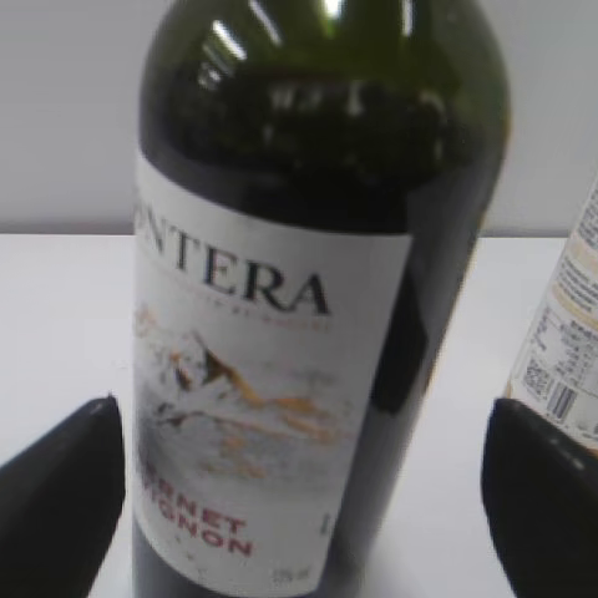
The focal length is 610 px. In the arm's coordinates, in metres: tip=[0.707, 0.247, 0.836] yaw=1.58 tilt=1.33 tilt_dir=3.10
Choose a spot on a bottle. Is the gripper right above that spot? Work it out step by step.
Bottle: pixel (302, 249)
Spot straight below the gripper: below the picture
Gap right in the picture ≈ -0.012 m
Gap up in the picture ≈ -0.009 m (as if seen from straight overhead; perspective puts the point's pixel above the landing spot)
Picture right, in the arm's axes = (cos(yaw), sin(yaw)) = (cos(1.58), sin(1.58)) = (-0.009, 1.000)
Picture up, in the arm's axes = (-sin(yaw), cos(yaw)) = (-1.000, -0.009)
Move = gap right × picture right + gap up × picture up = -0.012 × (-0.009, 1.000) + (-0.009) × (-1.000, -0.009) = (0.009, -0.012) m
Target = tip + move = (0.707, 0.247) + (0.009, -0.012) = (0.716, 0.235) m
Distance to move = √(0.009² + (-0.012)²) = 0.015 m
Lined up (within 0.02 m)? 0.015 < 0.02, so yes
